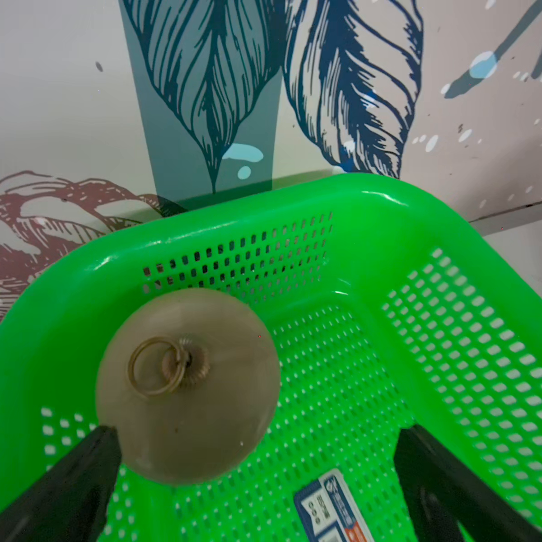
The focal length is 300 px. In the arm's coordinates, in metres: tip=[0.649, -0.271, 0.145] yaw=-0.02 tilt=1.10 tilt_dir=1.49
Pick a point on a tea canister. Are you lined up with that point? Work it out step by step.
Tea canister: pixel (186, 384)
Where the gripper would land, going straight down: (249, 451)
Gap right in the image ~ -0.027 m
Gap up in the image ~ 0.021 m
Image right, in the arm's axes = (cos(yaw), sin(yaw)) = (cos(-0.02), sin(-0.02)) = (1.000, -0.020)
Image up, in the arm's axes = (-sin(yaw), cos(yaw)) = (0.020, 1.000)
Move = gap right * image right + gap up * image up = -0.027 * (1.000, -0.020) + 0.021 * (0.020, 1.000) = (-0.027, 0.022) m
Target = tip + move = (0.649, -0.271) + (-0.027, 0.022) = (0.622, -0.249) m
Distance to move = sqrt((-0.027)**2 + 0.022**2) = 0.035 m
Lined up (within 0.02 m)? 0.035 >= 0.02, so no
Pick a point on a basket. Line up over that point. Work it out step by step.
Basket: pixel (441, 225)
Where the gripper would land, going straight down: (249, 451)
Gap right in the image ~ 0.122 m
Gap up in the image ~ 0.120 m
Image right, in the arm's axes = (cos(yaw), sin(yaw)) = (cos(-0.02), sin(-0.02)) = (1.000, -0.020)
Image up, in the arm's axes = (-sin(yaw), cos(yaw)) = (0.020, 1.000)
Move = gap right * image right + gap up * image up = 0.122 * (1.000, -0.020) + 0.120 * (0.020, 1.000) = (0.124, 0.118) m
Target = tip + move = (0.649, -0.271) + (0.124, 0.118) = (0.773, -0.153) m
Distance to move = sqrt(0.124**2 + 0.118**2) = 0.171 m
Lined up before the move (within 0.02 m)? 0.171 >= 0.02, so no
